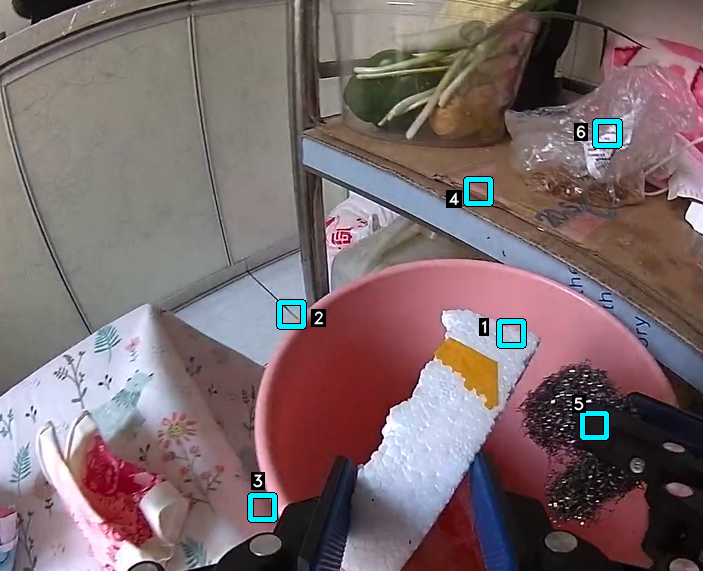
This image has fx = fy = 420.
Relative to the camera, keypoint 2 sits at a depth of 100.1 centimetres.
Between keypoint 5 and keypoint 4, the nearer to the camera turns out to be keypoint 5.
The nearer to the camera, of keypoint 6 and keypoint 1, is keypoint 1.
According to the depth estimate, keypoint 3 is 16.2 centimetres from the camera.
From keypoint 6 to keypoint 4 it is 11.1 centimetres.
